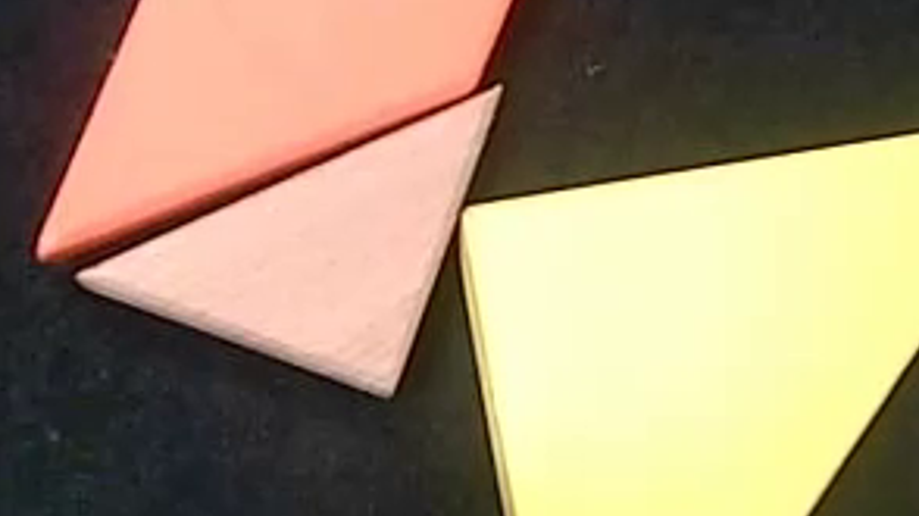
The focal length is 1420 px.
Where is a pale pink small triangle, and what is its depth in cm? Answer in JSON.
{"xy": [307, 273], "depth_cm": 14.4}
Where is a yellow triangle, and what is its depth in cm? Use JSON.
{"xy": [698, 336], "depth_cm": 14.8}
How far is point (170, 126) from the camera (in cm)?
14.3
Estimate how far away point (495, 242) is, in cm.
14.6
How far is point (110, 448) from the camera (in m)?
0.150
